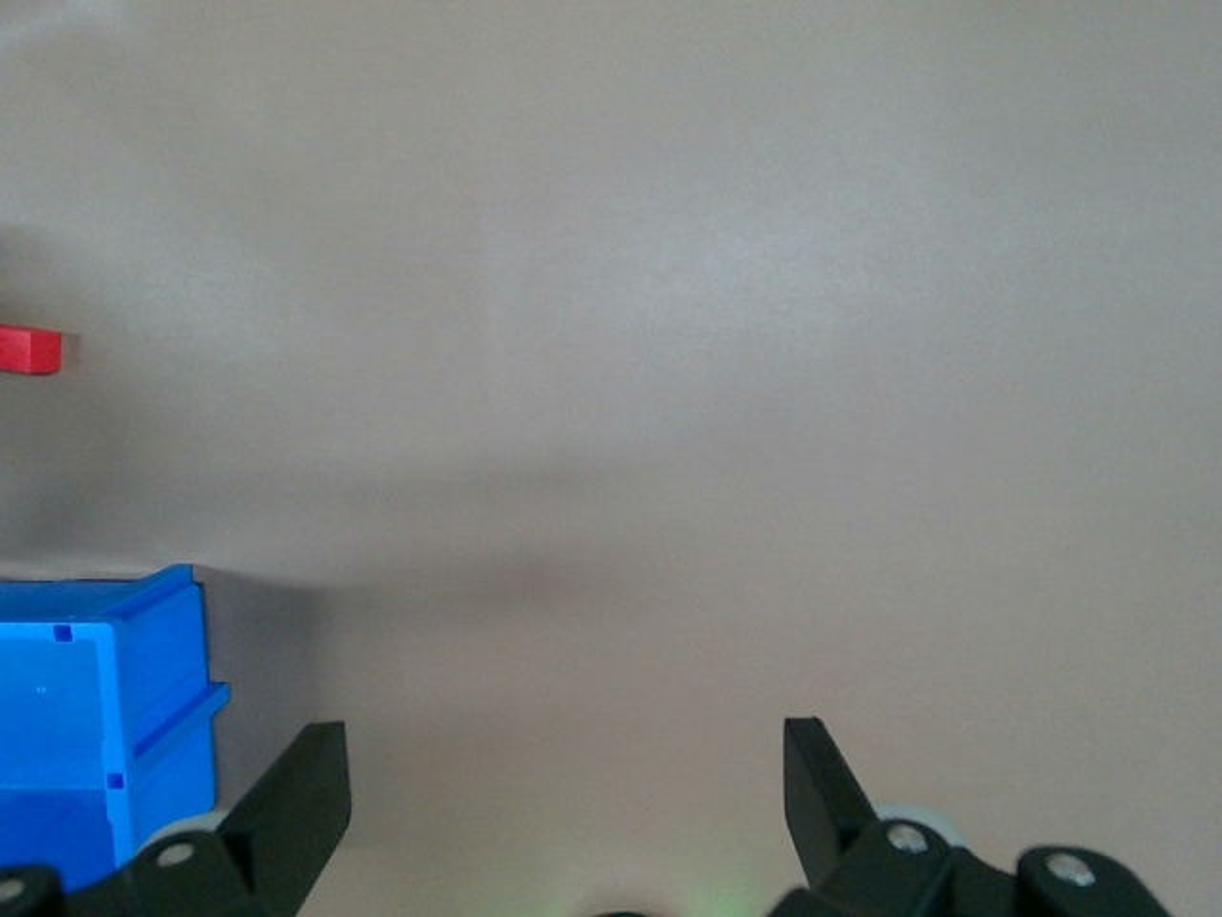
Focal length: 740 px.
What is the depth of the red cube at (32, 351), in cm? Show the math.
Actual span ≈ 4.1 cm
Opposite edges: (32, 327), (32, 375)
Apparent span = 375 - 327 = 48 px
Distance from the camera = focal length · actual span / apparent span = 740 · 4.1 / 48 = 63.2 cm
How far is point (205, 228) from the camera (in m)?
0.639
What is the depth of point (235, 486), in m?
0.673
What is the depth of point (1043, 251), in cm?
62.5
